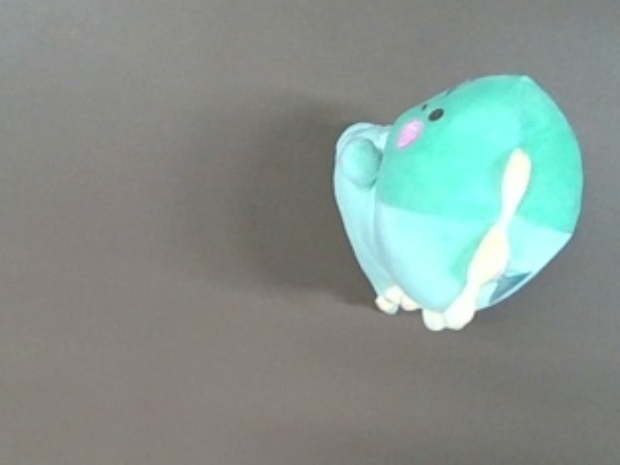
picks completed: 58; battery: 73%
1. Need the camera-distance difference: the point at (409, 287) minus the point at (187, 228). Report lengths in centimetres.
-12.0 centimeters.
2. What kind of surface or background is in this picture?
It is a plain, dark grey-brown surface with nothing else on it.
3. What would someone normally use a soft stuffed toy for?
It is normally used for cuddling, playing or decoration.
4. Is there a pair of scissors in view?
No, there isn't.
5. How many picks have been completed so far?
58 picks
